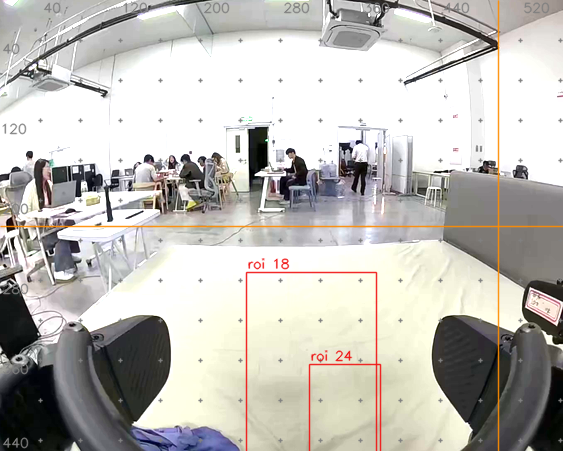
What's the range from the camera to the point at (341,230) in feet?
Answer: 11.5 feet
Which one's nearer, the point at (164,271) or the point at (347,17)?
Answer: the point at (164,271)
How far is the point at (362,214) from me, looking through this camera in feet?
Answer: 14.7 feet
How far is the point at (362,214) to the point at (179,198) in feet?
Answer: 12.8 feet
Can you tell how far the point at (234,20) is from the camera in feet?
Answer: 16.7 feet
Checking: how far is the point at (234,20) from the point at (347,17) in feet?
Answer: 14.3 feet
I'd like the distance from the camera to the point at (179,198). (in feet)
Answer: 16.3 feet
